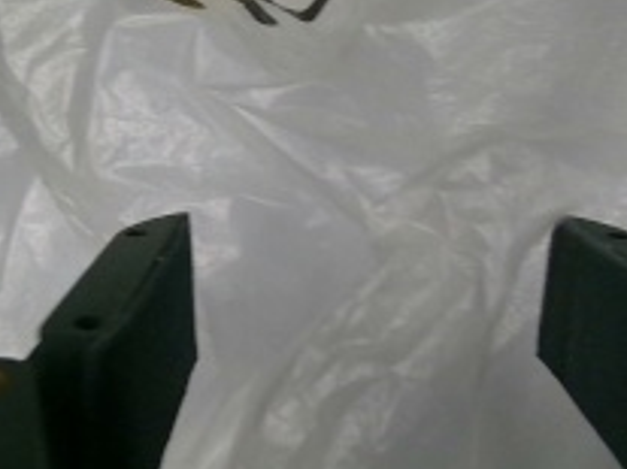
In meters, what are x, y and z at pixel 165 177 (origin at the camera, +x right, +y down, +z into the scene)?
(-0.036, -0.014, 0.161)

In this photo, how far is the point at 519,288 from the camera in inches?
4.60

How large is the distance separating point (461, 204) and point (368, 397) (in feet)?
0.149

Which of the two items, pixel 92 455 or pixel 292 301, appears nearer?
pixel 92 455

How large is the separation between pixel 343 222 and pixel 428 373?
38mm

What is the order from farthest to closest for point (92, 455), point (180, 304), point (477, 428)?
point (477, 428) > point (180, 304) > point (92, 455)

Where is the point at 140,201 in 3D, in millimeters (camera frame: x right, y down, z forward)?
(-42, -8, 161)

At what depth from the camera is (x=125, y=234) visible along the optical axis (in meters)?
0.101

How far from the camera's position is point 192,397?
0.138m

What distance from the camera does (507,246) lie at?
123mm

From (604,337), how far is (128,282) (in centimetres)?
6.2

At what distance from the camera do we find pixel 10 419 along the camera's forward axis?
66mm

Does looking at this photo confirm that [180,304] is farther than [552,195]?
No

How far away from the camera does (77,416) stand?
2.86 inches

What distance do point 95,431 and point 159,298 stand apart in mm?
21

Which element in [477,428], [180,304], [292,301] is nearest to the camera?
[180,304]

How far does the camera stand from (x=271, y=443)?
13.4 centimetres

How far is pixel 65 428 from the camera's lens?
0.074 m

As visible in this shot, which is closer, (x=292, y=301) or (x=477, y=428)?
(x=477, y=428)

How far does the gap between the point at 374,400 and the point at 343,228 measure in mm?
38

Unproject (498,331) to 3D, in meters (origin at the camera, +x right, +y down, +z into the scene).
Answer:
(0.036, 0.019, 0.127)

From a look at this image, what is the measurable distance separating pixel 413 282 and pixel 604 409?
0.185 ft

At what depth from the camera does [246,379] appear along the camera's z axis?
0.139 m
